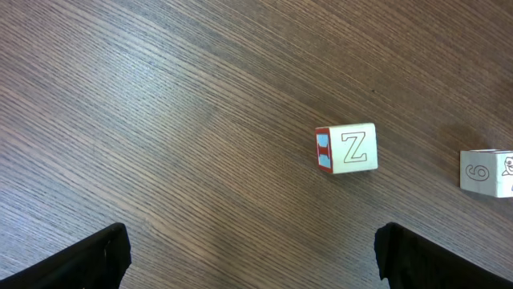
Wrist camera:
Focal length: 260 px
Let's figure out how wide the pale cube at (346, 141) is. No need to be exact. 0.04 m
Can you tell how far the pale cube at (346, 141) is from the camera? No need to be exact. 0.16 m
